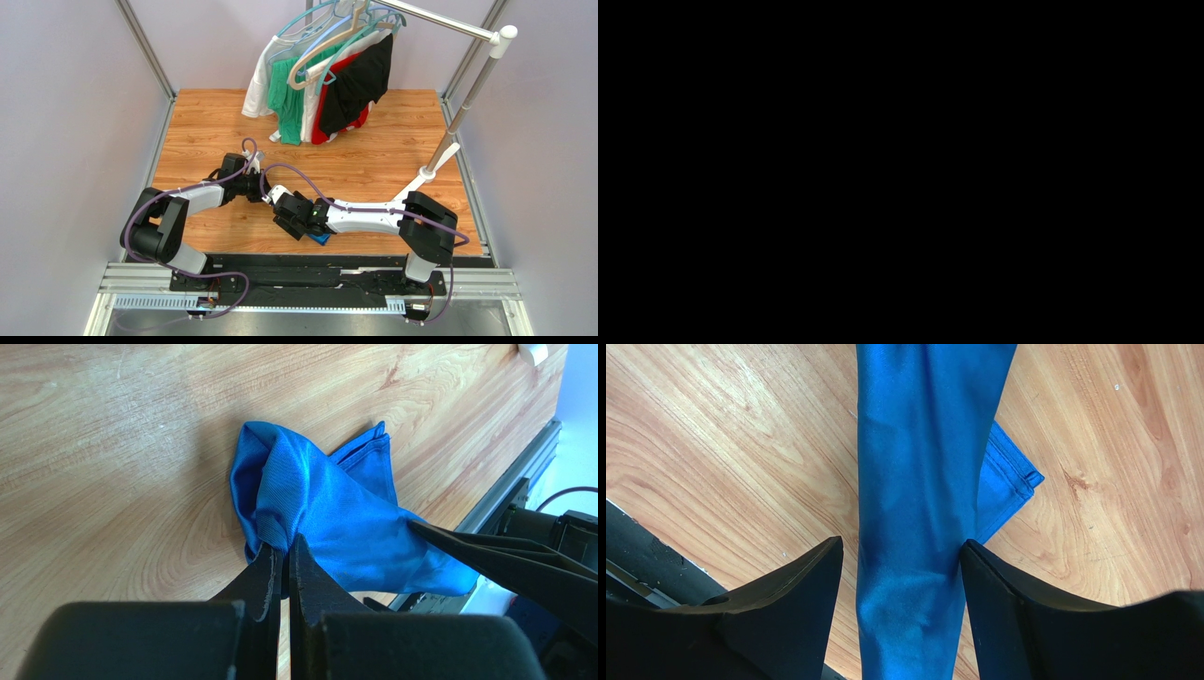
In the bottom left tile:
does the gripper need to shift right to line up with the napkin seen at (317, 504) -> Yes
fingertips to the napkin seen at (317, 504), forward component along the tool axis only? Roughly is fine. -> Approximately 1 in.
